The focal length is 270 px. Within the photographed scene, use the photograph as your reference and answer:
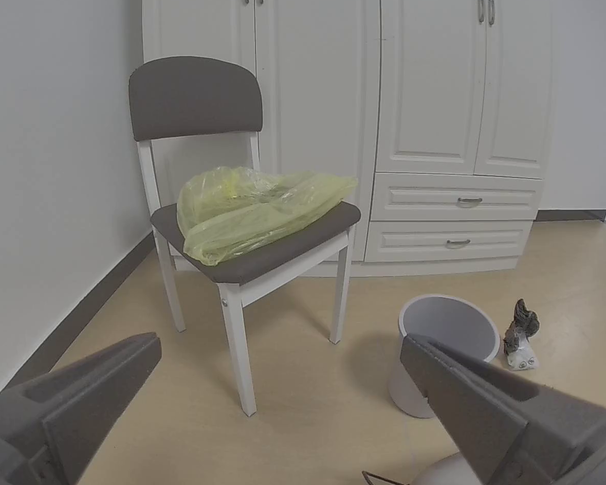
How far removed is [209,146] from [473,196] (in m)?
1.003

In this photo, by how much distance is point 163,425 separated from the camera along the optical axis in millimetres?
531

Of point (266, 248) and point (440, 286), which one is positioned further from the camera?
point (440, 286)

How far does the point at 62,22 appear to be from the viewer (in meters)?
0.465

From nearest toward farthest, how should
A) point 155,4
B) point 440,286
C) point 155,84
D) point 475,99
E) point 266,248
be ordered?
1. point 266,248
2. point 155,84
3. point 155,4
4. point 475,99
5. point 440,286

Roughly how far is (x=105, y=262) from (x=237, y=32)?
3.200 ft

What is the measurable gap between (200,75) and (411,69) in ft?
2.143

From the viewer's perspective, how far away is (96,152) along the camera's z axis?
784 mm

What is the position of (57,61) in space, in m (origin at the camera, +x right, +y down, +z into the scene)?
(-0.768, -0.547, 0.505)

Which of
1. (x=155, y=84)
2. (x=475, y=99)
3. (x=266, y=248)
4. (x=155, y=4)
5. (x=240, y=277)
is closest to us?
(x=240, y=277)

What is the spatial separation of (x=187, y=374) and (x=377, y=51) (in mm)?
1116

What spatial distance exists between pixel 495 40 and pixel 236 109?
3.059 ft

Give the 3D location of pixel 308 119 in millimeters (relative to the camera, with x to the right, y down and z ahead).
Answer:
(23, -394, 801)

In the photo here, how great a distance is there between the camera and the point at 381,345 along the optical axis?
0.797m

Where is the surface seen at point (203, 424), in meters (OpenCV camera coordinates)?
(-0.227, 0.443, 0.554)

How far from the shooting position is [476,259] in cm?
108.9

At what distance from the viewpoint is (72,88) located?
600 millimetres

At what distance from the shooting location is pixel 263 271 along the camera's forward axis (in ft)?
1.343

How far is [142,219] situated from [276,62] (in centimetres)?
95.5

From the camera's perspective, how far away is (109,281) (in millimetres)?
910

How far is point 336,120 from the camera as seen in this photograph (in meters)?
0.805

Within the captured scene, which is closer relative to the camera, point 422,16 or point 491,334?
point 491,334

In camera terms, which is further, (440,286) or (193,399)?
(440,286)
